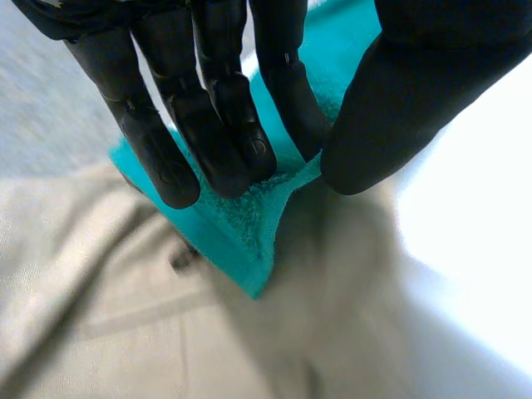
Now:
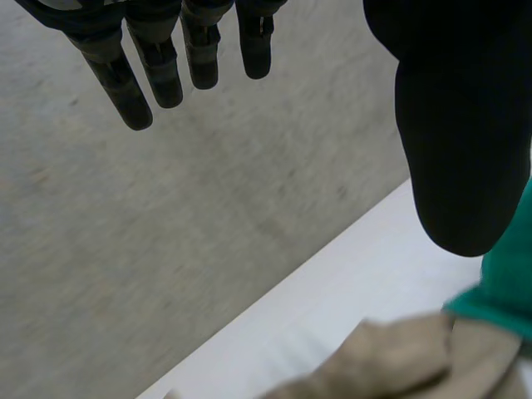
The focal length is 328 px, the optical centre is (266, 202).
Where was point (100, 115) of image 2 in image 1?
out of view
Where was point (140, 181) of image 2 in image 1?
out of view
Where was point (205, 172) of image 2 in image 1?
out of view
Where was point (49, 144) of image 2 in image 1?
out of view
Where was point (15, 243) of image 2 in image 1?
out of view
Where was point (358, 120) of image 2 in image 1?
out of view
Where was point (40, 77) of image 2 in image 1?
out of view
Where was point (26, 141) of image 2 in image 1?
out of view
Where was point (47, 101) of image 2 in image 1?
out of view
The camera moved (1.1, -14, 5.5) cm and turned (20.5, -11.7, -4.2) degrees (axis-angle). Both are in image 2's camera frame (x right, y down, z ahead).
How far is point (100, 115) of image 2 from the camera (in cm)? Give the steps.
In image 1: out of view, so can't triangulate
Depth by eye ≈ 57.3 cm
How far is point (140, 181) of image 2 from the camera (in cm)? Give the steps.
In image 1: out of view, so can't triangulate
Depth by eye ≈ 59.1 cm
